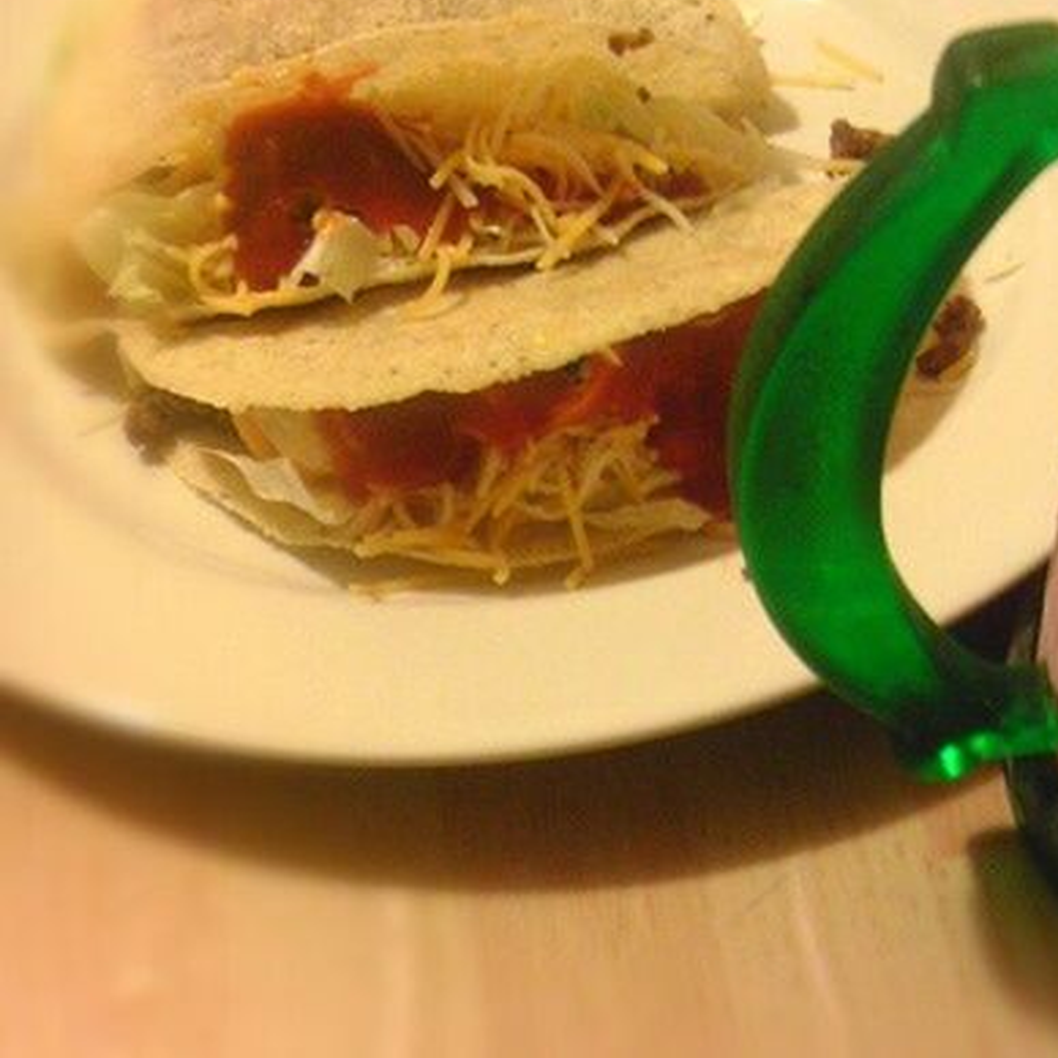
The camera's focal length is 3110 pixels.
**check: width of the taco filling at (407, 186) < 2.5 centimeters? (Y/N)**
N

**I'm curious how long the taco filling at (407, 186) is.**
12.4 centimeters

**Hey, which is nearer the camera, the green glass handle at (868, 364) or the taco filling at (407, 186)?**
the green glass handle

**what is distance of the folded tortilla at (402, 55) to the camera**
56.9 centimeters

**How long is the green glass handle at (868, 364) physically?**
8.7 centimeters

